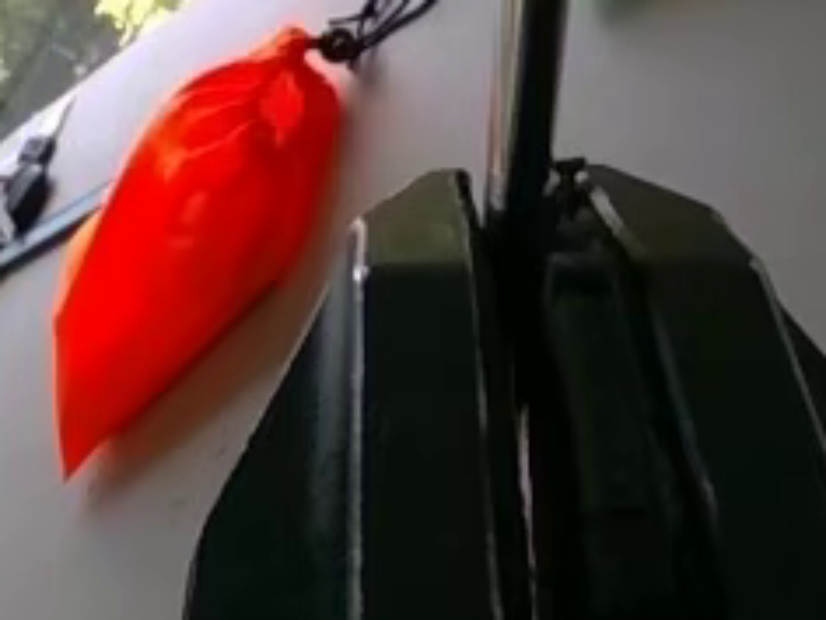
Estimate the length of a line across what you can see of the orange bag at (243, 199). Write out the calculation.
Physical size ≈ 8.2 cm
Endpoints: (141, 135), (306, 240)
Size in the image = sqrt((306 - 141)^2 + (240 - 135)^2) = 196 px
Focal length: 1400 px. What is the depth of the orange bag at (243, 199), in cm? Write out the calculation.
Distance = focal length * physical size / size in the image = 1400 * 8.2 / 196 = 58.6 cm
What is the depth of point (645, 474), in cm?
6.7
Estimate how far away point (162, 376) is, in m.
0.579
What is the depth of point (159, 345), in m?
0.569
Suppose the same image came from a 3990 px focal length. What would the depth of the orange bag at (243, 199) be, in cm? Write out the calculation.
Distance = focal length * physical size / size in the image = 3990 * 8.2 / 196 = 166.9 cm
